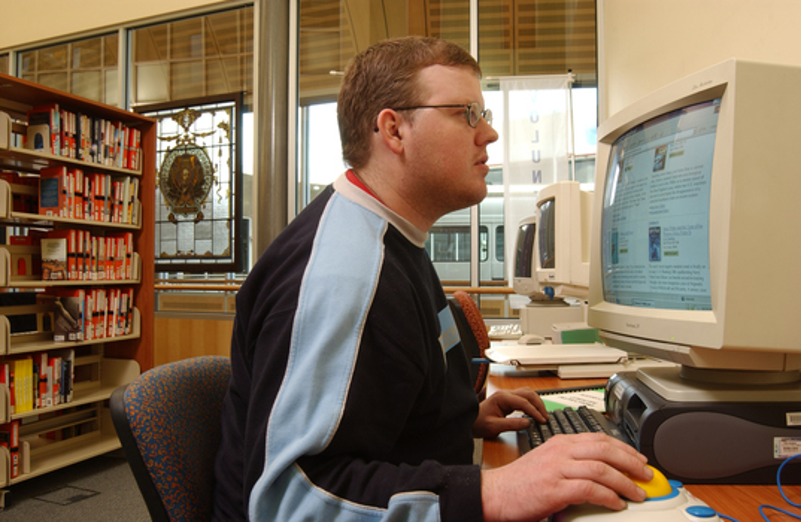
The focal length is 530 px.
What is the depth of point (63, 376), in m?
2.711
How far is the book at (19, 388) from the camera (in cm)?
249.4
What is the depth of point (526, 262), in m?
2.402
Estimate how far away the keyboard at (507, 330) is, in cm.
244.9
